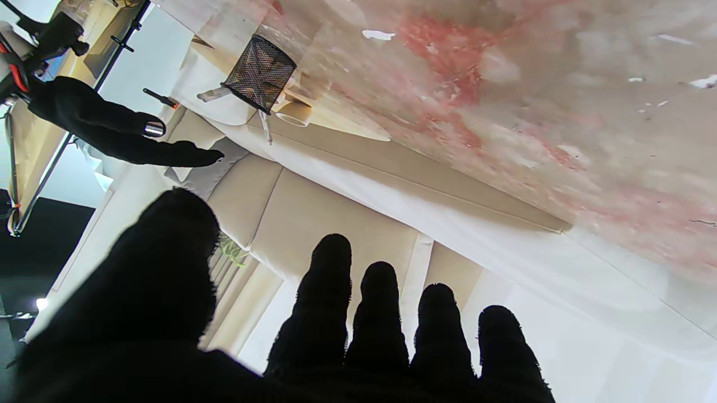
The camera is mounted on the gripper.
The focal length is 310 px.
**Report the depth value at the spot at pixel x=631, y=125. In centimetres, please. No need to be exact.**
Estimated at 19 centimetres.

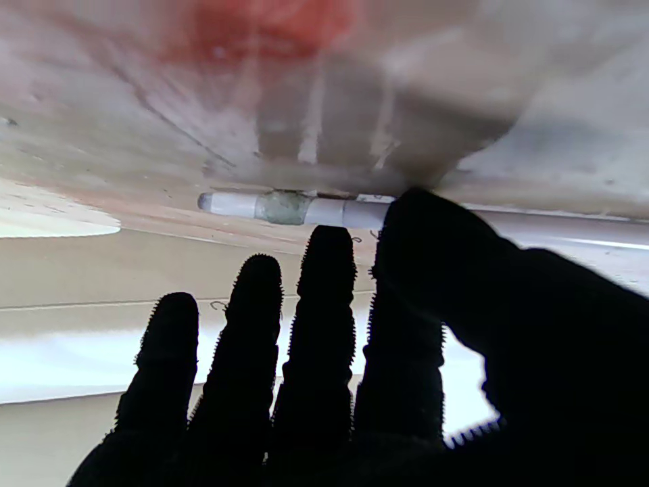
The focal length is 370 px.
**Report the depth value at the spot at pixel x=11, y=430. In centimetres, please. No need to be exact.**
Estimated at 29 centimetres.

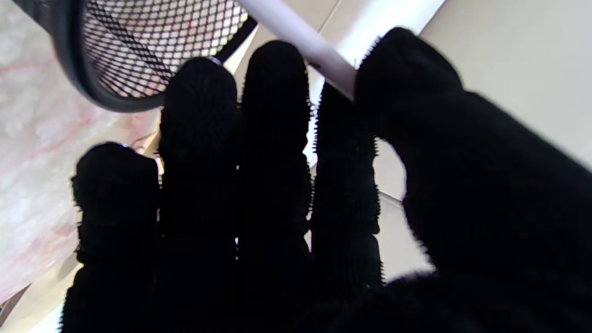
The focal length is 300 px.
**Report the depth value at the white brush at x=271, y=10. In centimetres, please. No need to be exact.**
Estimated at 9 centimetres.

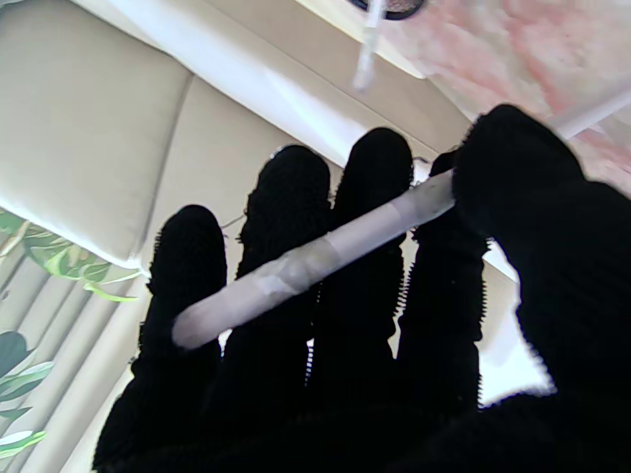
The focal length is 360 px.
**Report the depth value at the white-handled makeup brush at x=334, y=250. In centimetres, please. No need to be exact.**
Estimated at 9 centimetres.

